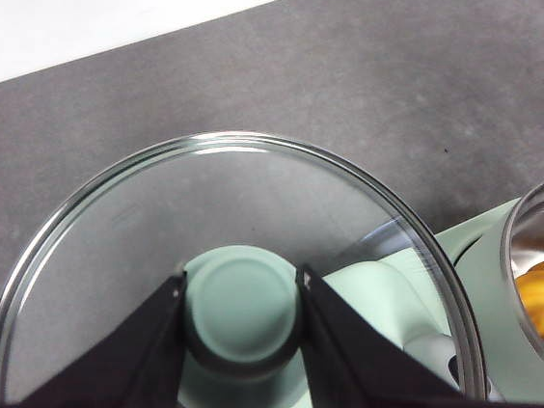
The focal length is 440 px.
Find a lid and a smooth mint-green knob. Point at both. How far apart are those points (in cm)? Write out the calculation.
Lid: pixel (114, 258), depth ≈ 15.6 cm
Smooth mint-green knob: pixel (242, 299), depth ≈ 10.5 cm
Offset in the image plane ≈ 4.6 cm
Depth offset = 15.6 − 10.5 = 5.1 cm
Total distance = √(offset in the image plane² + depth offset²) = √(4.6² + 5.1²) = 6.9 cm
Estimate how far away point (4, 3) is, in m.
0.427
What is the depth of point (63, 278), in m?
0.152
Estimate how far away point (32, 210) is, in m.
0.424
